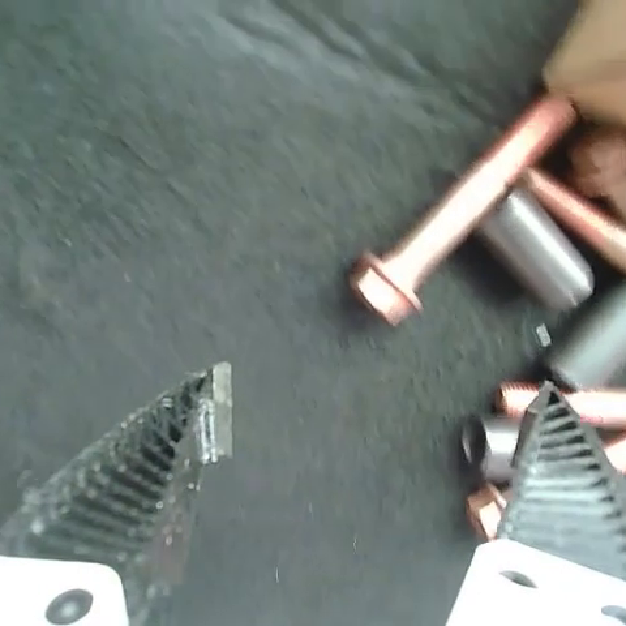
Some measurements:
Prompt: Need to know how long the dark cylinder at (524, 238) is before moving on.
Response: 33 millimeters

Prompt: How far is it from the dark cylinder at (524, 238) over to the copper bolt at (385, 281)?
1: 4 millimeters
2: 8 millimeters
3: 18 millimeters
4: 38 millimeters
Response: 4: 38 millimeters

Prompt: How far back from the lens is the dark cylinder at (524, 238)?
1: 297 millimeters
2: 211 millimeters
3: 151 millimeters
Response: 3: 151 millimeters

